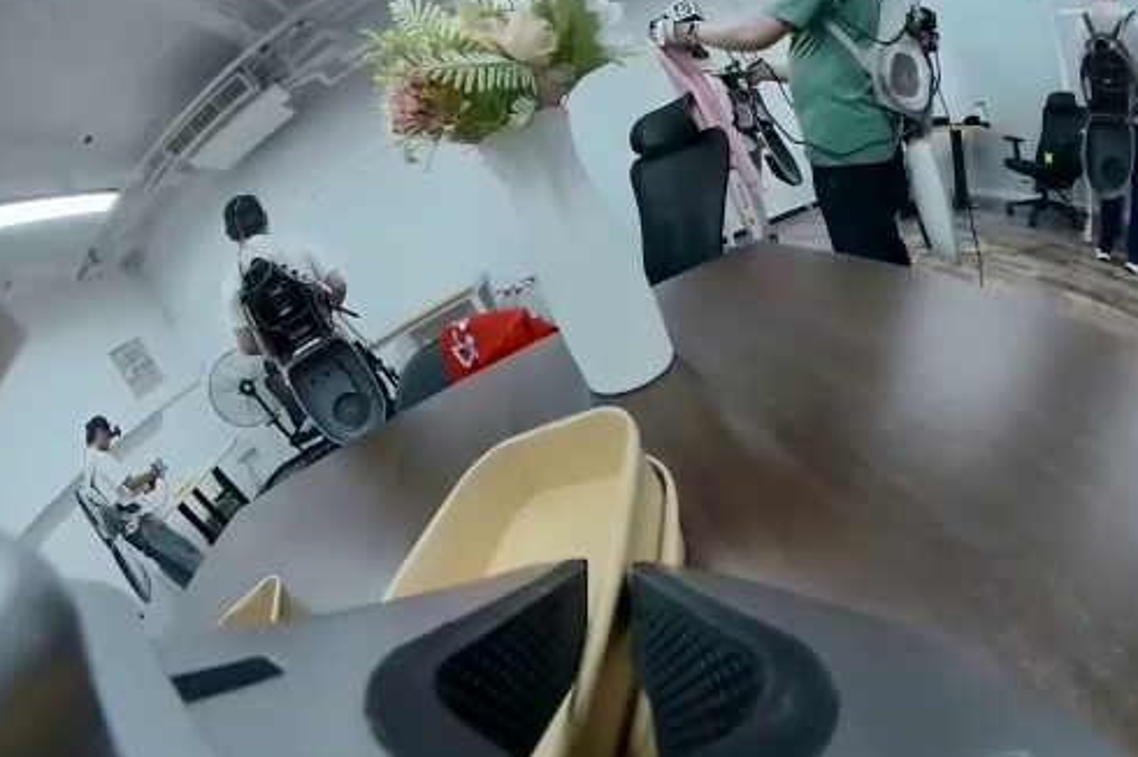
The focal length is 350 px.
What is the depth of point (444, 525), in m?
0.155
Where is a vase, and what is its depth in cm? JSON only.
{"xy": [591, 272], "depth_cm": 26.3}
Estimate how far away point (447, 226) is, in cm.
262.8
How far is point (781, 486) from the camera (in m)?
0.173
